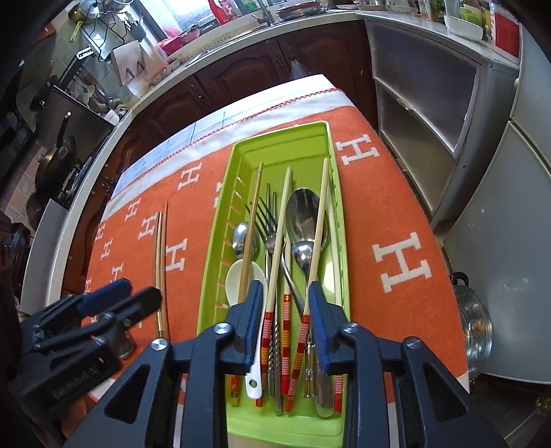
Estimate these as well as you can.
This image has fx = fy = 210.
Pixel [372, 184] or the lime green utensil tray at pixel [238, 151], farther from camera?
the lime green utensil tray at pixel [238, 151]
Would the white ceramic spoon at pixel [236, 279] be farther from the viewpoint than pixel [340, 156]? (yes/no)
no
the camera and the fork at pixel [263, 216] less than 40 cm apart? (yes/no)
yes
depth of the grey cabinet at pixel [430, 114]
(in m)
0.451 m
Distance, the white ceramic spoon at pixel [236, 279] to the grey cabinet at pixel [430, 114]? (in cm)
69.2 cm
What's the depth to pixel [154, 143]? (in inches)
33.1 in
